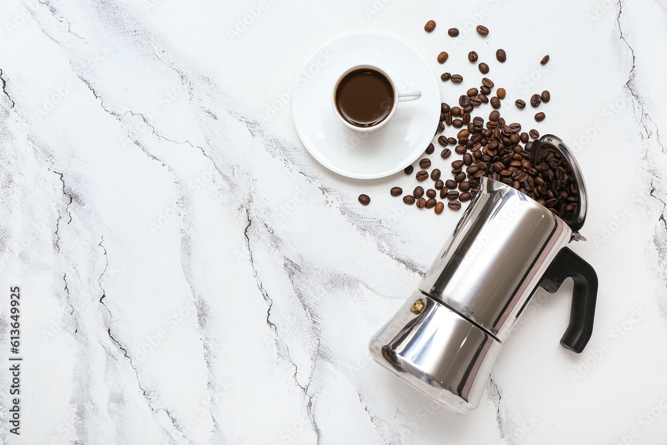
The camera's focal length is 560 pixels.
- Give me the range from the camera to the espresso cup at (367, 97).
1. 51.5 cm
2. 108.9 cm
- 1.
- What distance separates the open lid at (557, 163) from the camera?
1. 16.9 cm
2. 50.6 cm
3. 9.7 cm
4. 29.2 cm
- 2.
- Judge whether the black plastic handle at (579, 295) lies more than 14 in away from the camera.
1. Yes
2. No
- 1.
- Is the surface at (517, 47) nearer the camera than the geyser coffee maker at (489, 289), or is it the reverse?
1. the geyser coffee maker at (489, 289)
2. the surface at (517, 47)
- 1.
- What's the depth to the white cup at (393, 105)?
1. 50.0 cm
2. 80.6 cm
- 1.
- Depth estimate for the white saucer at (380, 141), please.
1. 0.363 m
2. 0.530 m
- 2.
